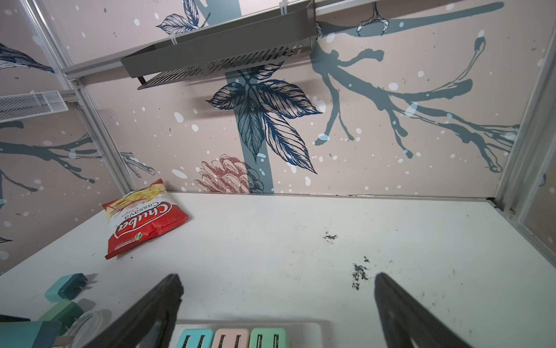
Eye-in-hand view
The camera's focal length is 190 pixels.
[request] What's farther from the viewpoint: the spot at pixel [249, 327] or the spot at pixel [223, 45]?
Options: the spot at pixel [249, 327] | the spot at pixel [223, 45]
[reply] the spot at pixel [223, 45]
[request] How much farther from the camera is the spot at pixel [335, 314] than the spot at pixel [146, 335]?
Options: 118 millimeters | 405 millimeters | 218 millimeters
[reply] 218 millimeters
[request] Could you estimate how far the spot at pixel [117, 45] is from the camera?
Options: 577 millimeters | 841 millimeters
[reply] 577 millimeters
